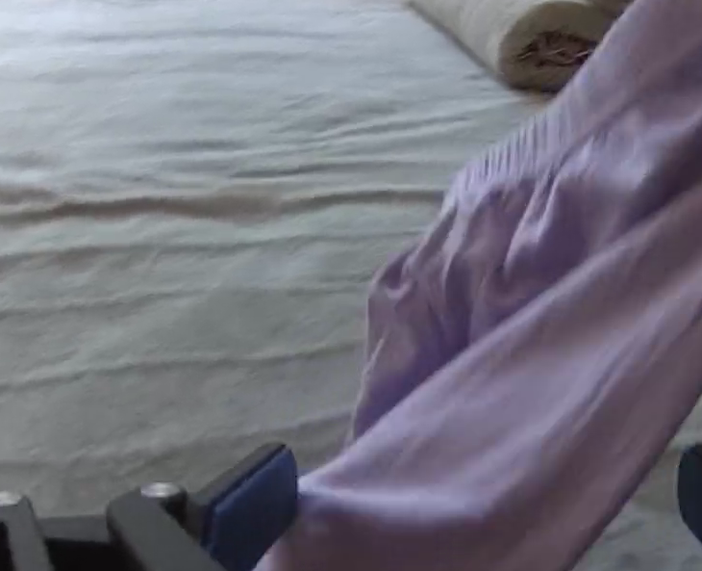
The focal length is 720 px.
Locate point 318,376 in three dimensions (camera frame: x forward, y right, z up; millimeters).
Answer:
(358, -17, -45)

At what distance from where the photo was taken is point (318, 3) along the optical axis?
47.01 inches

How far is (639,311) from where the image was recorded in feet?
0.423

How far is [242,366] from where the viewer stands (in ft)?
1.177

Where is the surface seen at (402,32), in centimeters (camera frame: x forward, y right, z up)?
(105.3, 7.0, 38.6)

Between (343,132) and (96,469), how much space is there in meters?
0.436

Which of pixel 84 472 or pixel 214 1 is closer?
pixel 84 472

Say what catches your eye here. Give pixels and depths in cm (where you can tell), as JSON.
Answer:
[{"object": "grey bed", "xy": [63, 184], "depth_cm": 50.5}, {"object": "lilac garment", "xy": [573, 280]}]

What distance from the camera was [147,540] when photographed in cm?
8.5

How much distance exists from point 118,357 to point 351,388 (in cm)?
12.0

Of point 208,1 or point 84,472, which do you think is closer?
point 84,472

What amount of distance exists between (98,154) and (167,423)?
12.55 inches

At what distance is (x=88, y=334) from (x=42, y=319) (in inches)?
1.26

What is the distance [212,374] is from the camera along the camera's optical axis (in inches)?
13.83

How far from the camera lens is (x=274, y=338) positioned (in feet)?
1.253

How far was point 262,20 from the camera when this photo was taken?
3.317ft

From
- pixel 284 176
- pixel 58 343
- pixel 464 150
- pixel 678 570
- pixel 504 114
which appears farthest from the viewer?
pixel 504 114

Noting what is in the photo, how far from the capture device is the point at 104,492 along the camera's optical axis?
27.9 centimetres
